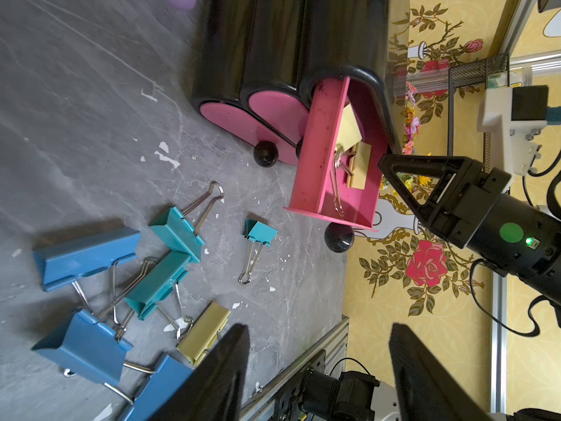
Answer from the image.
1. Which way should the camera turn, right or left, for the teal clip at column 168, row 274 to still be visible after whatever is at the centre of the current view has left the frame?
left
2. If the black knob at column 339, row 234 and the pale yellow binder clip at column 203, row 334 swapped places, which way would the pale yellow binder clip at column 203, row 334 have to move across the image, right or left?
right
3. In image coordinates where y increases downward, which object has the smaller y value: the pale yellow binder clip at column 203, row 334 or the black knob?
the black knob
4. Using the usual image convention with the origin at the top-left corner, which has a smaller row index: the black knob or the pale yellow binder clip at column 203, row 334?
the black knob
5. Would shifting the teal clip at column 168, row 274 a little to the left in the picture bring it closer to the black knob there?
no
